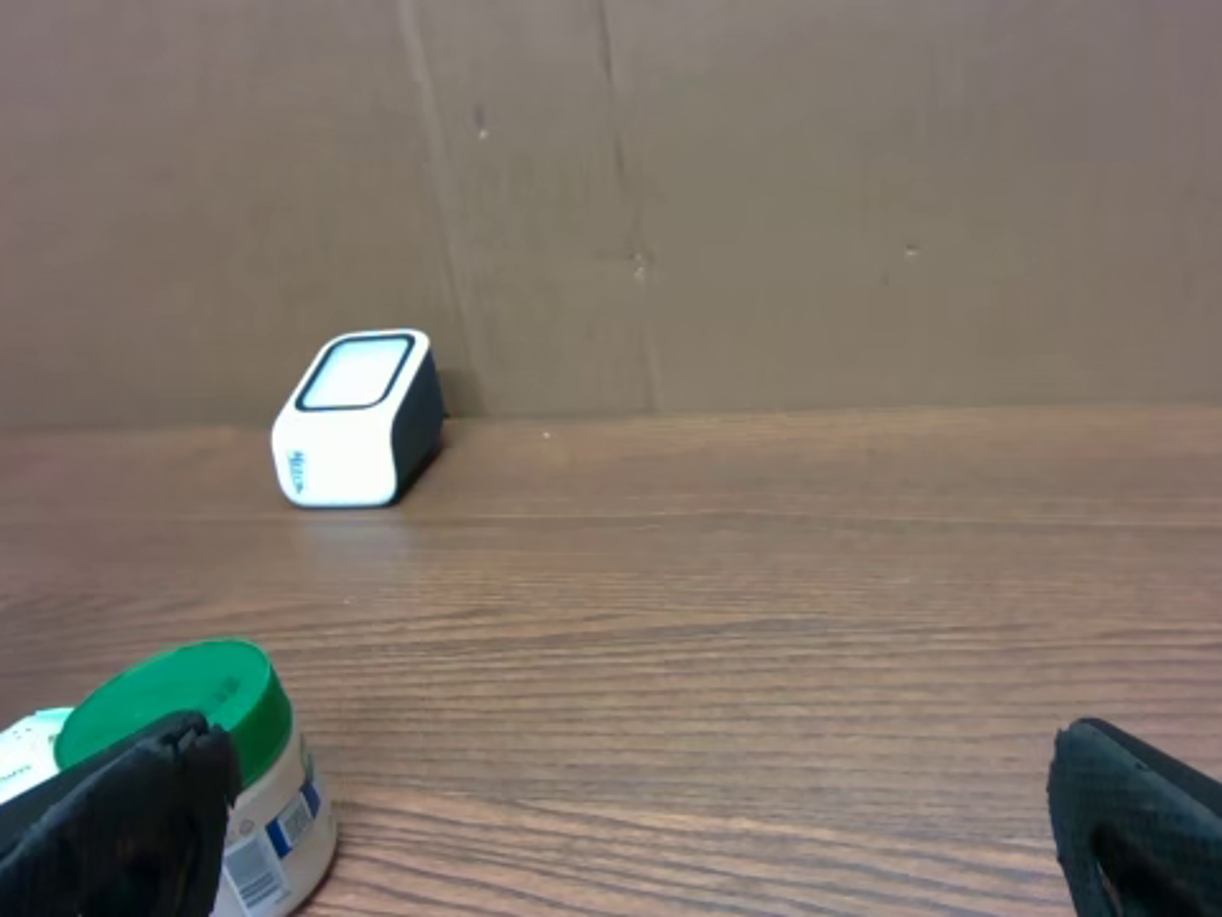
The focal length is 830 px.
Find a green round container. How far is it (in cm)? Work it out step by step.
Pixel: (215, 676)
Opposite edges: (91, 697), (290, 720)
Span in pixels = sqrt((290 - 91)**2 + (720 - 697)**2) = 200 px
Actual span ~ 6.7 cm
Depth = focal length * actual span / span in pixels = 830 * 6.7 / 200 = 27.8 cm
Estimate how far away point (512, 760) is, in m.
0.34
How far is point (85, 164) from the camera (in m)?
0.68
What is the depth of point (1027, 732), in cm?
32.3
